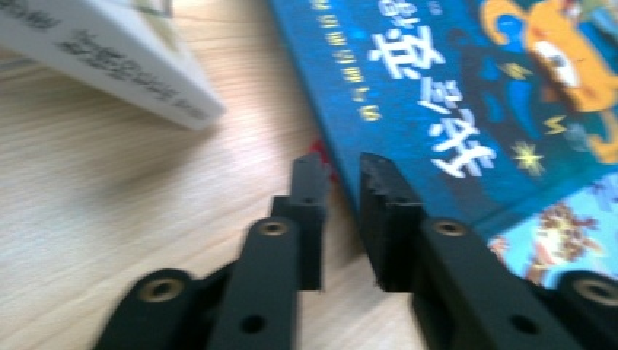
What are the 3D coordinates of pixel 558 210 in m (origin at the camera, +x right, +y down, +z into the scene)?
(0.136, 0.019, 0.170)

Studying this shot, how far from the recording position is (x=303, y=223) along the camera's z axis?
7.8cm

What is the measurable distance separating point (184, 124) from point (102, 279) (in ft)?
0.201

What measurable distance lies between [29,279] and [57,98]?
67 millimetres

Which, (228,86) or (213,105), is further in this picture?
(228,86)

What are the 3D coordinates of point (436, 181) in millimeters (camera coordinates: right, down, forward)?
(57, 3, 142)

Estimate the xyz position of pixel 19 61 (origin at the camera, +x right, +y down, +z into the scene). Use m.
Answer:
(-0.111, -0.043, 0.121)

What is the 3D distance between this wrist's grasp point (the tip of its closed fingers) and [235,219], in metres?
0.045

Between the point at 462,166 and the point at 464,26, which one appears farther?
the point at 464,26

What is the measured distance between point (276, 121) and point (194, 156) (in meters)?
0.041

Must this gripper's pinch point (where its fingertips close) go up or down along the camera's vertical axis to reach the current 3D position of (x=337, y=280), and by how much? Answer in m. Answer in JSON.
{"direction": "down", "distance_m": 0.038}

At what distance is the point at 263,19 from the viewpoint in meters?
0.166

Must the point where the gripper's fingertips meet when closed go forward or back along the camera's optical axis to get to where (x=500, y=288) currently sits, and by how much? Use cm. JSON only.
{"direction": "back", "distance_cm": 5.9}

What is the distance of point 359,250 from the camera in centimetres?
14.4

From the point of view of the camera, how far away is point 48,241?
4.22 inches

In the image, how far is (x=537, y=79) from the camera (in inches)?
7.21

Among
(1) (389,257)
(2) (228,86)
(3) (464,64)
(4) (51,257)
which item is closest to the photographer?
(1) (389,257)

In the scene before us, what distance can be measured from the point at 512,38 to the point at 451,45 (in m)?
0.048

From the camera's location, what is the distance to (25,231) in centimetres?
10.6

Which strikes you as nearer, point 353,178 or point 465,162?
point 353,178

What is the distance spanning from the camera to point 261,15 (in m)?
0.166

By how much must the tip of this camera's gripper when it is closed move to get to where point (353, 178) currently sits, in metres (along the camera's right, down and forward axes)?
(0.008, -0.006, 0.013)

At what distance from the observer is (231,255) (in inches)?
4.94

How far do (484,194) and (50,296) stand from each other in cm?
17.4

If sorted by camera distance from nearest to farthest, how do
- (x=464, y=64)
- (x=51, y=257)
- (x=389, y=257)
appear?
(x=389, y=257) → (x=51, y=257) → (x=464, y=64)

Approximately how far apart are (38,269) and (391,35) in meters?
0.180

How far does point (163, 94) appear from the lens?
9.1 cm
